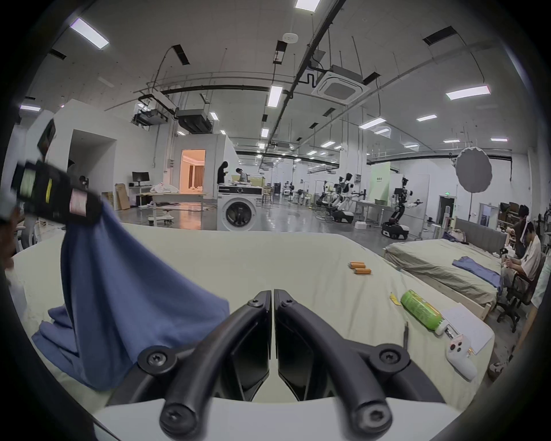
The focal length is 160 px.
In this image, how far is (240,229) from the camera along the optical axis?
2205 mm

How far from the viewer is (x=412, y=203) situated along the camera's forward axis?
3111mm

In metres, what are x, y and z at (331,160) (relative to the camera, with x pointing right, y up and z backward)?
(3.144, 3.410, -8.502)

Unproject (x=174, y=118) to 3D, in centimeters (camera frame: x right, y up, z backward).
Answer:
(-412.9, 417.0, -491.8)

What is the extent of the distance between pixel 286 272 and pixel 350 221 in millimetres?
4747

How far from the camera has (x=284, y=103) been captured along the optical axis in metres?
4.245

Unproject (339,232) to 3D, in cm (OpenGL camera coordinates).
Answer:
(150.7, -27.1, -365.8)

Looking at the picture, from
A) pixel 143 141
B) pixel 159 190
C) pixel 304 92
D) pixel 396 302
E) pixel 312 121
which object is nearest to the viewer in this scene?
pixel 396 302

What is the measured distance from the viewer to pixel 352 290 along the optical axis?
1.487 feet

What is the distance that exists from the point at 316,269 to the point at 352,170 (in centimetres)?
721.9

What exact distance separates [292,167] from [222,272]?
27.548 ft

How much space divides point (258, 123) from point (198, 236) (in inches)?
375.43

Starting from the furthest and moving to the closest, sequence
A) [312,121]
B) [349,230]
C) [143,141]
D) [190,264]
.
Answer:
[312,121], [143,141], [349,230], [190,264]

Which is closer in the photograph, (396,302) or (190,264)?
(396,302)

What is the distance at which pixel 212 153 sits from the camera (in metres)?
6.330

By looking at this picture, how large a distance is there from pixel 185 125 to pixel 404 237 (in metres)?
8.006

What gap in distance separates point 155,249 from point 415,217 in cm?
524.8

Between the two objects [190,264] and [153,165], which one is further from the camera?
[153,165]

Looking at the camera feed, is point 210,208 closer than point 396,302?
No

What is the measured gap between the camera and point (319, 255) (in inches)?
28.92

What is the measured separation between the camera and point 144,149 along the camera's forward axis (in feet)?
15.454

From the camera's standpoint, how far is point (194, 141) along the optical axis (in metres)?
6.065

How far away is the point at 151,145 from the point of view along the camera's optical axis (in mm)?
5031
